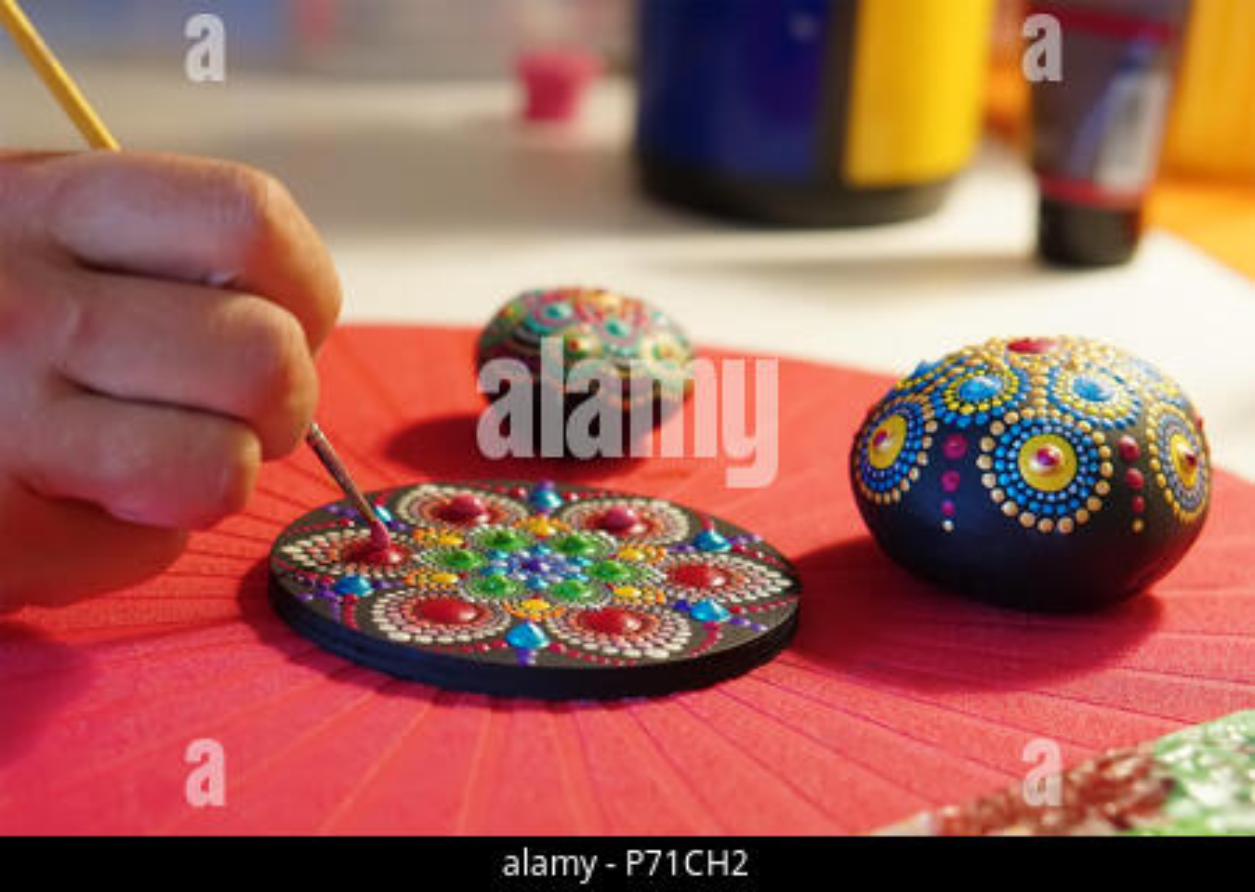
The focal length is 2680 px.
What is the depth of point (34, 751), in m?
0.417
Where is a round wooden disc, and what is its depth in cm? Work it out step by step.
Pixel: (539, 589)
Edges: (271, 578), (796, 606)
Size in the image = sqrt((796 - 271)**2 + (606 - 578)**2) = 526 px
Real size ~ 9.1 cm
Depth = focal length * real size / size in the image = 2680 * 9.1 / 526 = 46.4 cm
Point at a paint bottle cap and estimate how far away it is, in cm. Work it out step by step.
Pixel: (1086, 232)
Edges: (1038, 229), (1139, 238)
Size in the image = sqrt((1139 - 1038)**2 + (238 - 229)**2) = 101 px
Real size ~ 2.9 cm
Depth = focal length * real size / size in the image = 2680 * 2.9 / 101 = 77.0 cm
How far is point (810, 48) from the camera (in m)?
0.791
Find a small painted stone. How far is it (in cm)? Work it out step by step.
Pixel: (1036, 472)
Edges: (852, 466), (1208, 478)
Size in the image = sqrt((1208 - 852)**2 + (478 - 466)**2) = 356 px
Real size ~ 6.3 cm
Depth = focal length * real size / size in the image = 2680 * 6.3 / 356 = 47.4 cm
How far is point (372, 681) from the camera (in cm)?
44.3
